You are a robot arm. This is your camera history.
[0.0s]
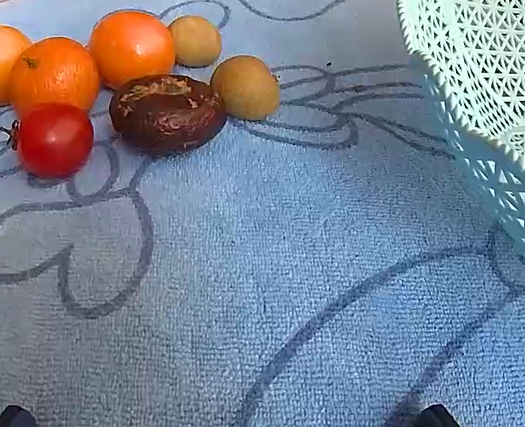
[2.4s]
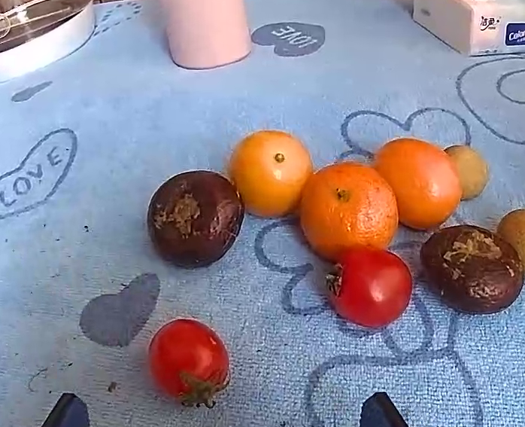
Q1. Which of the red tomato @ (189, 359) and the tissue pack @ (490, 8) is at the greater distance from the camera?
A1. tissue pack

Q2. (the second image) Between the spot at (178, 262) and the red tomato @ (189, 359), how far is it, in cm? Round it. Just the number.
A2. 6

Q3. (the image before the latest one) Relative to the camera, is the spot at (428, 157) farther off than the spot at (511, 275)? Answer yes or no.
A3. yes

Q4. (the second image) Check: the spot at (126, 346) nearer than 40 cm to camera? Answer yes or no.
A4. yes

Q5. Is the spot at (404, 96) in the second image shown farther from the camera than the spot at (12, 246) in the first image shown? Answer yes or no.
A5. yes

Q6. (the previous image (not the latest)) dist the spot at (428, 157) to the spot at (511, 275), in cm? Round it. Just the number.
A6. 6

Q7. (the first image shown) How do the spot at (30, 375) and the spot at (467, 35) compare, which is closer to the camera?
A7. spot at (30, 375)

